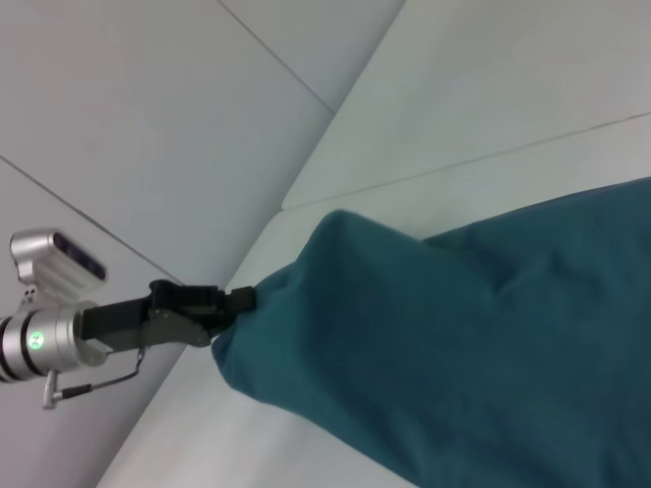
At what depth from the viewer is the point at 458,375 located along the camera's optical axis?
15.45 inches

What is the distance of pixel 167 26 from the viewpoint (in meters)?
0.926

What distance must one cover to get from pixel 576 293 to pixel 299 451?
27.0 centimetres

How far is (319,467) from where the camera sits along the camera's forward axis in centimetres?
48.2

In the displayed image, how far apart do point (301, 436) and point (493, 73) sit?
16.95 inches

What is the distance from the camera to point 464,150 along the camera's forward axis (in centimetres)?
61.9

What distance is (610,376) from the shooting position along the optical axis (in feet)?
1.043

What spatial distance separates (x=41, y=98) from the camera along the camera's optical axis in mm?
840

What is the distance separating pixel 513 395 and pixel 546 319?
0.050 m

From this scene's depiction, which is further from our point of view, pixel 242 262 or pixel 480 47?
pixel 242 262

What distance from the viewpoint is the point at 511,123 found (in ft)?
1.911

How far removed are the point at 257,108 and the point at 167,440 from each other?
21.00 inches

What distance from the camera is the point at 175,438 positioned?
0.734m

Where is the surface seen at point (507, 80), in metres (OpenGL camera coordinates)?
(0.181, 0.171, -0.641)

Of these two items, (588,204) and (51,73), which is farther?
(51,73)

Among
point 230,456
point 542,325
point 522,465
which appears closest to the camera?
point 522,465

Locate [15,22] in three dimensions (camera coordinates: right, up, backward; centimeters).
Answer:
(-41.7, 29.4, -81.9)

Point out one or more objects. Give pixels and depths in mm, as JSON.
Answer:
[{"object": "blue shirt", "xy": [478, 347], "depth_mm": 391}]
